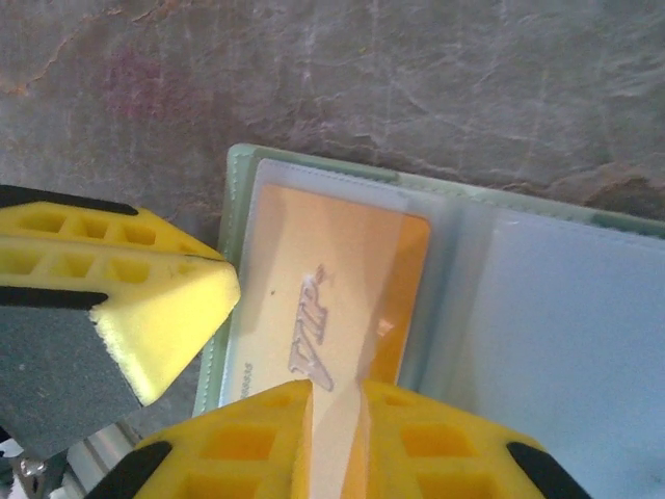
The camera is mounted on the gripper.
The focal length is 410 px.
So how far away from us is pixel <527, 335> in this picture?
[A] 8 centimetres [B] 6 centimetres
A
Give the 3D distance separating pixel <636, 145> and pixel <421, 143>.
[A] 10 centimetres [B] 4 centimetres [C] 2 centimetres
B
Which of the two, pixel <317, 177> or pixel <636, 145>, is further from the camera?
[A] pixel <317, 177> [B] pixel <636, 145>
A
Compute the depth of pixel <421, 143> in camera coordinates.
[A] 6 centimetres [B] 10 centimetres [C] 18 centimetres [D] 3 centimetres
B
How far away does pixel <552, 290> sit from the point where this was shot?
[A] 8 centimetres [B] 17 centimetres
A
Which one is less deep in the scene, pixel <330, 40> or pixel <389, 406>?
[A] pixel <330, 40> [B] pixel <389, 406>
B
